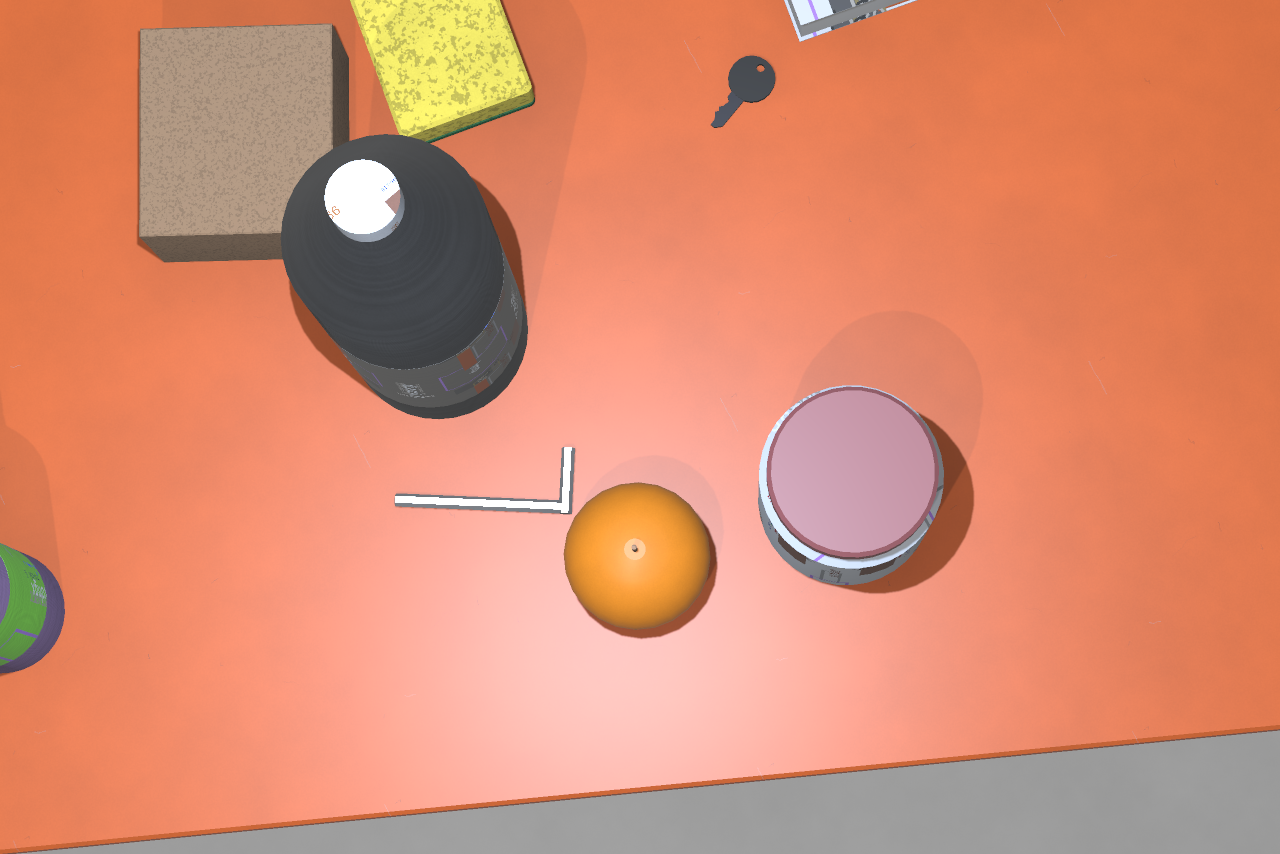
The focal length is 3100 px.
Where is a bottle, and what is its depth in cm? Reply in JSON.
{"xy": [406, 274], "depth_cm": 126.4}
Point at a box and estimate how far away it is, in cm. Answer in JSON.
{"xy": [233, 133], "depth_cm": 148.1}
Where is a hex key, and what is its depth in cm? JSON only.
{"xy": [502, 502], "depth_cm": 151.2}
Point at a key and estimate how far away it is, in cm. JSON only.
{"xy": [745, 86], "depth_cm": 154.0}
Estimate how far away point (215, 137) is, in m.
1.481
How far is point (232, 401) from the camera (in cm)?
152.9
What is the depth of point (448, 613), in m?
1.511
